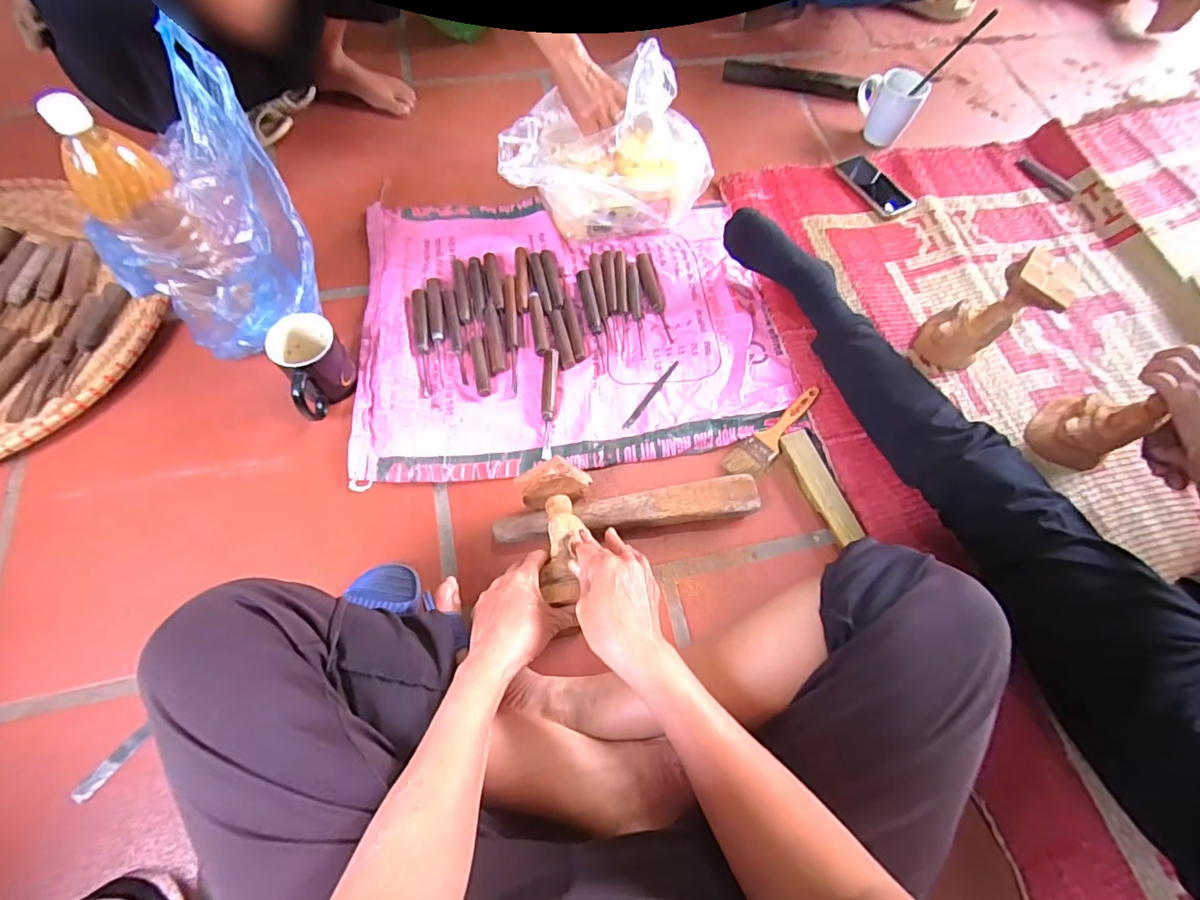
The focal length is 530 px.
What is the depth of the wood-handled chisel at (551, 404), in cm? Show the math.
Opposite edges: (552, 348), (545, 461)
Actual span ≈ 15.6 cm
Span in the image = √((552 − 545)² + (461 − 348)²) = 113 px
Distance = focal length × actual span / span in the image = 530 × 15.6 / 113 = 73.2 cm
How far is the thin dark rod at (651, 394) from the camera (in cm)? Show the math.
Opposite edges: (677, 361), (624, 428)
Actual span ≈ 12.4 cm
Span in the image = √((677 − 624)² + (428 − 361)²) = 85 px
Distance = focal length × actual span / span in the image = 530 × 12.4 / 85 = 77.3 cm
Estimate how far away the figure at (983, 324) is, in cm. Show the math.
Opposite edges: (917, 365), (1068, 265)
Actual span ≈ 25.7 cm
Span in the image = √((1068 − 917)² + (365 − 265)²) = 181 px
Distance = focal length × actual span / span in the image = 530 × 25.7 / 181 = 75.3 cm
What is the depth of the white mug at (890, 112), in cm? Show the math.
Opposite edges: (889, 69), (889, 147)
Actual span ≈ 14.7 cm
Span in the image = 147 − 69 = 78 px
Distance = focal length × actual span / span in the image = 530 × 14.7 / 78 = 99.9 cm
